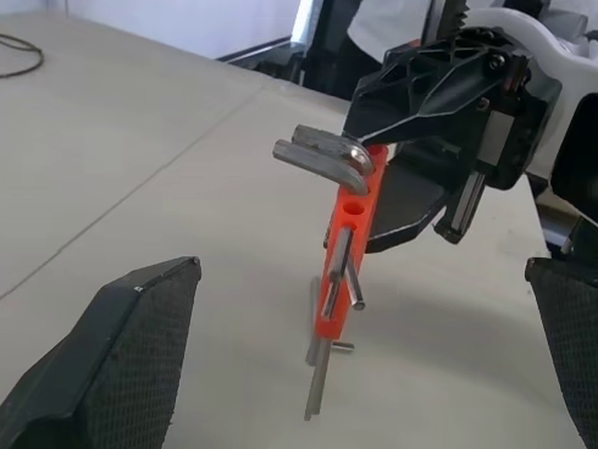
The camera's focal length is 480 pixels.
In this image, the depth of the point at 10,300 is roughly 11.8 inches.
The point at 417,116 and the point at 184,298 are 3.1 inches apart.
In the real scene, the point at 535,90 and the point at 10,300 are separated by 12.1 inches, point to point.
The point at 410,107 has a depth from the camera of 5.4 inches.
For the point at 184,298 versus the point at 148,198, closer to the camera is the point at 184,298.
Comparing the point at 535,90 with the point at 417,116, the nearer to the camera is the point at 417,116.
Relative to the camera, the point at 325,149 sits at a depth of 4.5 inches.
In the real scene, the point at 325,149 and the point at 148,198 are separated by 13.1 inches, point to point.
